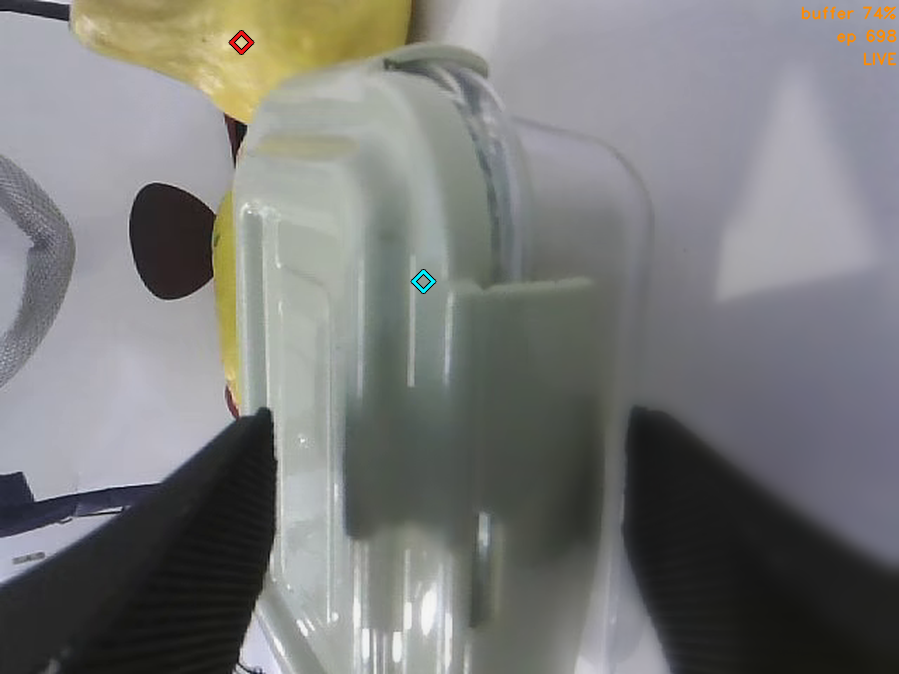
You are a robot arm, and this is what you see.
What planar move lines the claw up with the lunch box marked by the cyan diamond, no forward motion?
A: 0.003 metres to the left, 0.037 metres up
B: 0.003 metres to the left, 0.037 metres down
A
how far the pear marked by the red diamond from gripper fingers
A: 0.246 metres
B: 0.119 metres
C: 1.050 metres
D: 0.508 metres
B
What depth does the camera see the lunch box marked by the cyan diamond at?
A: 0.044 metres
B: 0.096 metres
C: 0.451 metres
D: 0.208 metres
B
